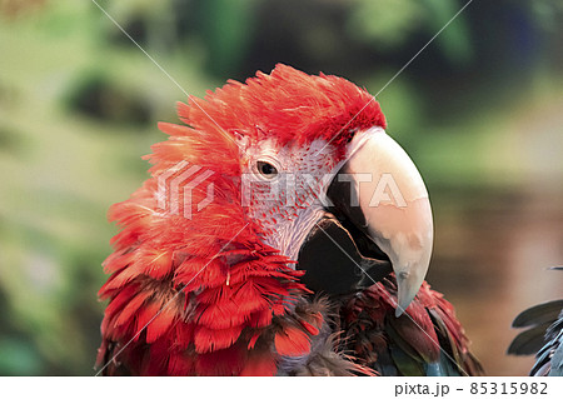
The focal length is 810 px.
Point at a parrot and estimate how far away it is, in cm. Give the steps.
Location: (277, 244)
Endpoints: (111, 240), (431, 248)
Size in the image = √((431 - 111)² + (248 - 240)²) = 320 px
Real size ≈ 15.5 cm
Depth = focal length × real size / size in the image = 810 × 15.5 / 320 = 39.2 cm
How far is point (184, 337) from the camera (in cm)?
38.1
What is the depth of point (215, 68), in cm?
48.2
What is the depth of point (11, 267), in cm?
47.8
